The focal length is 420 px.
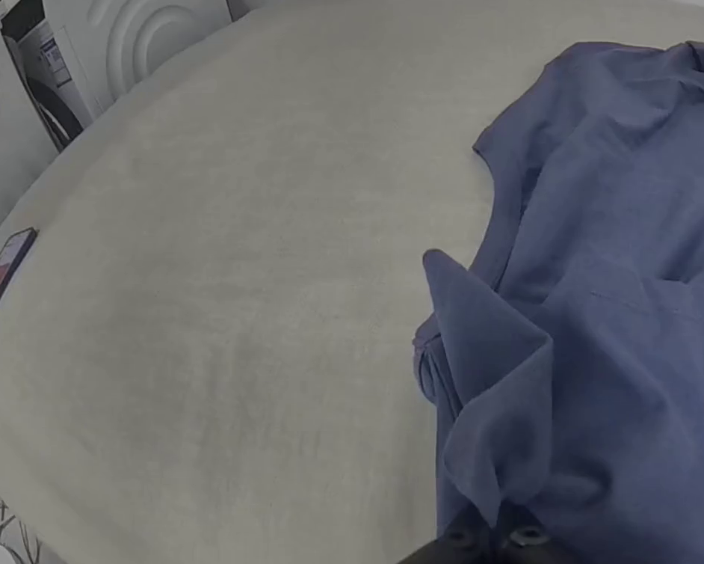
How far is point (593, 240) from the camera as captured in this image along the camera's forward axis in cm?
20.1

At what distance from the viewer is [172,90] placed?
2.046ft

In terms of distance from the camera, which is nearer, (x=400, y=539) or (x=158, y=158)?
(x=400, y=539)

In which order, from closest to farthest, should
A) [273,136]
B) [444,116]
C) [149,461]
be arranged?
[149,461] → [444,116] → [273,136]

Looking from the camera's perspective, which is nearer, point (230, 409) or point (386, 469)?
point (386, 469)

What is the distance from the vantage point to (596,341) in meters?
0.156

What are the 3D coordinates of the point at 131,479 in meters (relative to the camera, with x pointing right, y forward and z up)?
(-0.126, 0.200, -0.098)

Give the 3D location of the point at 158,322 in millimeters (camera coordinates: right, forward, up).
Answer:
(-128, 268, -23)

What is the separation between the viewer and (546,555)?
68 millimetres

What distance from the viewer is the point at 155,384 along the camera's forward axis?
23.5cm

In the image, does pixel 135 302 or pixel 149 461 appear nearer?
pixel 149 461

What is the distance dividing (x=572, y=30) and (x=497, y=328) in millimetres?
514

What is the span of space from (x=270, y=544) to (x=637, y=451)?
0.518 feet

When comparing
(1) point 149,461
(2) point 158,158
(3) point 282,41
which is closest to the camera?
(1) point 149,461

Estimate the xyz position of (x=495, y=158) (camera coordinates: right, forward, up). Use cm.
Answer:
(9.3, 27.4, 8.7)

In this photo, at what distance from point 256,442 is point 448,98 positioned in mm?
315

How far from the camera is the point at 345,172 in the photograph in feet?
1.024

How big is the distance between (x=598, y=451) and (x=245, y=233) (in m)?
0.255

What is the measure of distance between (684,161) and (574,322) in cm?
17.6

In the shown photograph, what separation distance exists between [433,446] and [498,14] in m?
0.622

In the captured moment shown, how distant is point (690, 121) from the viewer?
254mm

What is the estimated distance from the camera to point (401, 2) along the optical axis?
67.6 cm

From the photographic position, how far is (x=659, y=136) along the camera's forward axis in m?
0.248
